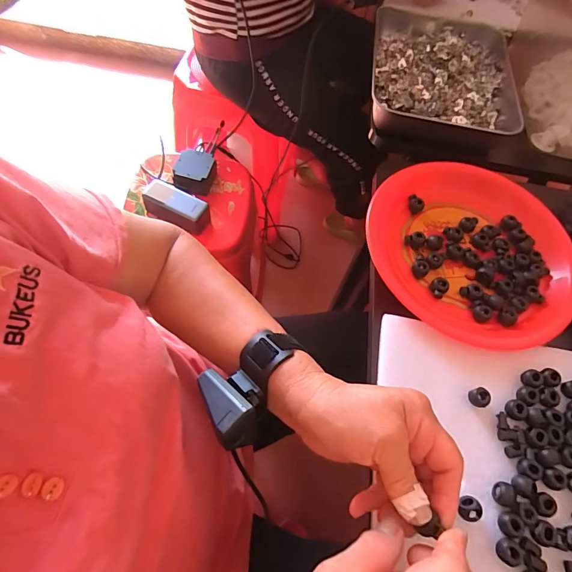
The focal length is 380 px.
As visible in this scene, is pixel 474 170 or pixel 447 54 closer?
pixel 474 170

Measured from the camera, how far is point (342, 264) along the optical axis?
4.117ft

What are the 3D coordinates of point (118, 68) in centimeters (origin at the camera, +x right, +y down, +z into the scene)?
(-70.4, -91.6, 158.8)

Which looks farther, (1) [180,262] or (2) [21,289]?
(1) [180,262]

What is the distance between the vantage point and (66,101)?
1664 mm

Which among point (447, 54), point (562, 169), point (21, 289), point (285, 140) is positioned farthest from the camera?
point (285, 140)

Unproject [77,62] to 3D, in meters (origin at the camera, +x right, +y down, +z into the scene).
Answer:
(-0.872, -0.935, 1.577)

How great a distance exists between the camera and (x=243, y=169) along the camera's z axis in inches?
34.08

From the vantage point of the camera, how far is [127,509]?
0.792 feet

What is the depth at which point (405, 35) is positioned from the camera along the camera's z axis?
59.6 cm

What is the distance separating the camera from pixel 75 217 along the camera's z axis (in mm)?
281

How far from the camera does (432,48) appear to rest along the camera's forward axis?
574 millimetres

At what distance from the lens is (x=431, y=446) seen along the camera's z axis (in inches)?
10.07

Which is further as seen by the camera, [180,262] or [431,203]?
[431,203]

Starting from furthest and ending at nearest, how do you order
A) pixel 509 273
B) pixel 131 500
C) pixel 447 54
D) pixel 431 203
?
pixel 447 54, pixel 431 203, pixel 509 273, pixel 131 500

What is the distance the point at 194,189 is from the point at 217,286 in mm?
501

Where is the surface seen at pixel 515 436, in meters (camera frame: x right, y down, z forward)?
(0.195, 0.128, 0.322)

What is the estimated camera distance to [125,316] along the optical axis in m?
0.29

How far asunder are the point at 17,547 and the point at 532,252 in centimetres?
49.9

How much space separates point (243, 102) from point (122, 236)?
0.67 m

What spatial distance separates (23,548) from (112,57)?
6.101 ft

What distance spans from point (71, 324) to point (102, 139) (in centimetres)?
181.0

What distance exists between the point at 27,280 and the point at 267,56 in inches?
28.83
